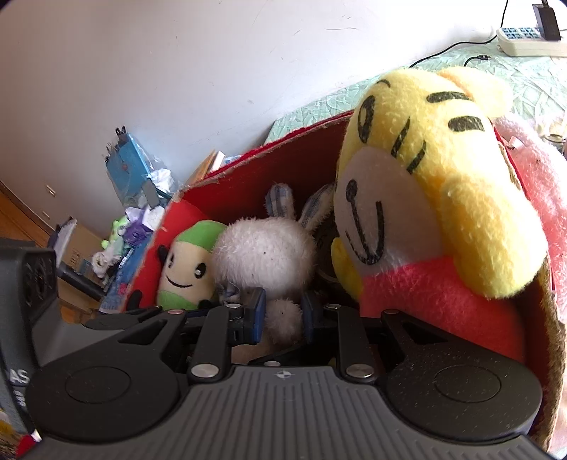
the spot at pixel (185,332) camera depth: 8.3 centimeters.
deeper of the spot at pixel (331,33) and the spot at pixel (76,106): The spot at pixel (76,106).
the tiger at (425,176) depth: 7.5 centimeters.
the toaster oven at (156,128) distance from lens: No toaster oven visible.
